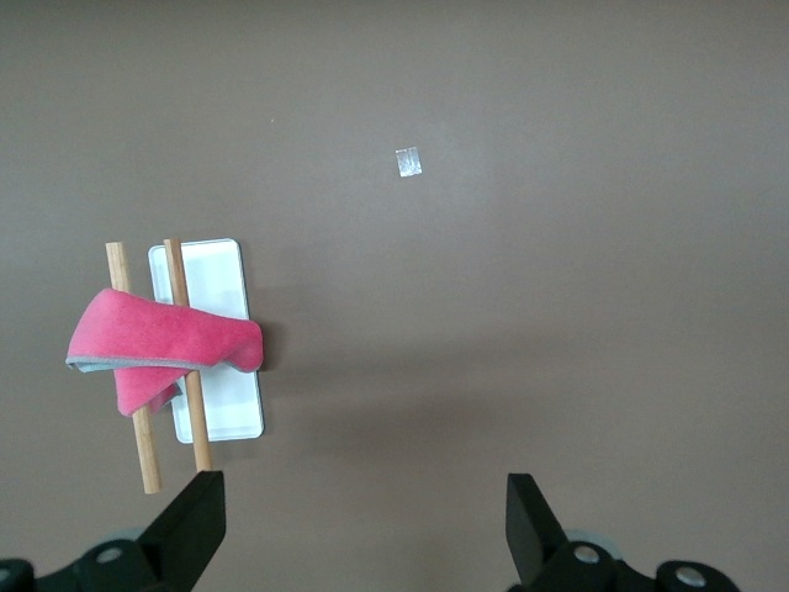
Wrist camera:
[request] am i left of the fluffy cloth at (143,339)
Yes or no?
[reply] No.
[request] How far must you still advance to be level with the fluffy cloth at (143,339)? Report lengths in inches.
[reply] 11
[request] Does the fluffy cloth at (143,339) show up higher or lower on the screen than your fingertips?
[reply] Higher.
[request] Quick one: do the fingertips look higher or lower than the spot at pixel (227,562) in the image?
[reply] Higher.
